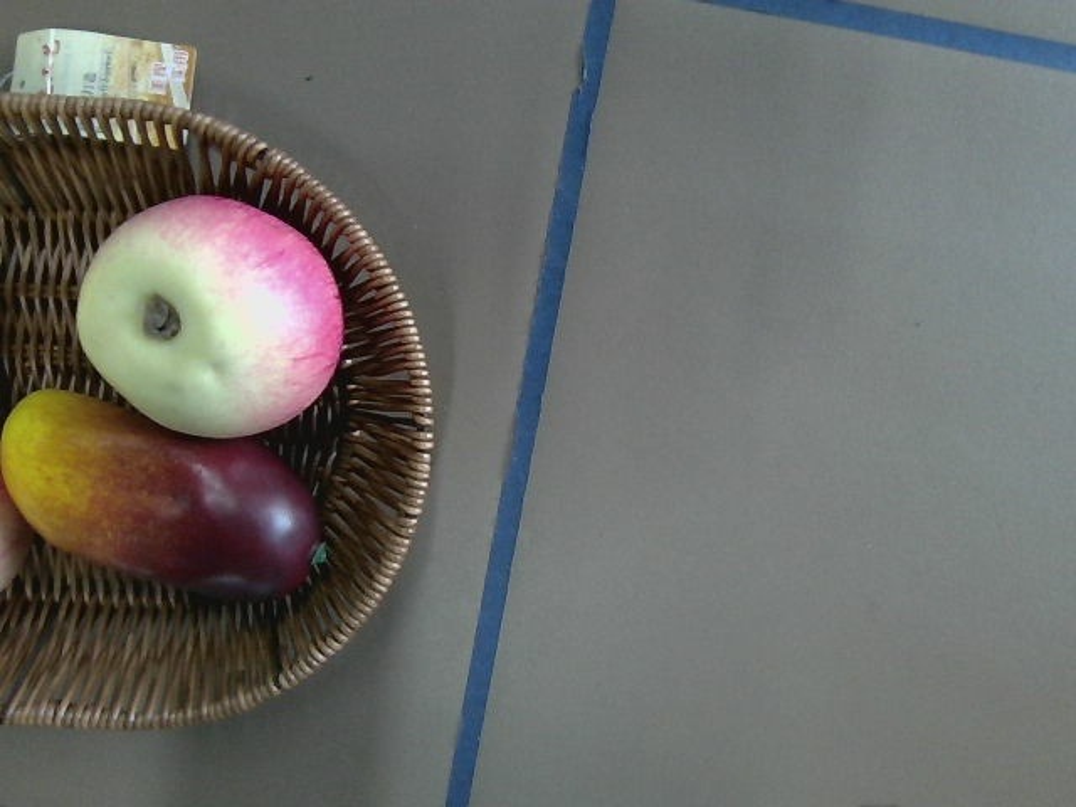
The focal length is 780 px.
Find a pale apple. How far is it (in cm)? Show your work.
Pixel: (210, 318)
Edges: (123, 225), (304, 407)
Size in the image = sqrt((304 - 123)^2 + (407 - 225)^2) = 257 px
Actual size ≈ 8.0 cm
Depth = focal length * actual size / size in the image = 780 * 8.0 / 257 = 24.3 cm
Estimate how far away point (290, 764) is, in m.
0.342
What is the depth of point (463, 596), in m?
0.334
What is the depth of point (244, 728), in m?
0.340
